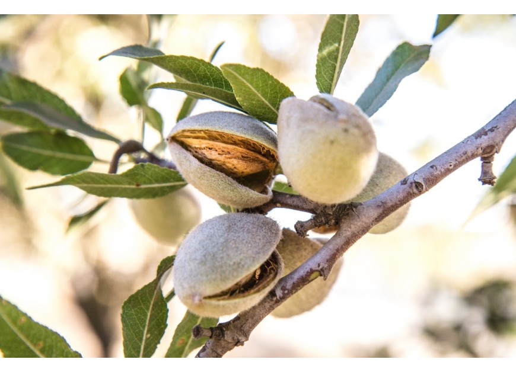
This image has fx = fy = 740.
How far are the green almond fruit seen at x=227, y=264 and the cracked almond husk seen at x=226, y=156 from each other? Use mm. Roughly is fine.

44

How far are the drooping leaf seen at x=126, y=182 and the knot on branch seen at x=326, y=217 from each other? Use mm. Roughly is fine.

77

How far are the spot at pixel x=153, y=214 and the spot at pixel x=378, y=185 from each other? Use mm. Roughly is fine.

117

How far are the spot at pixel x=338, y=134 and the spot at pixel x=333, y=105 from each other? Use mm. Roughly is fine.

11

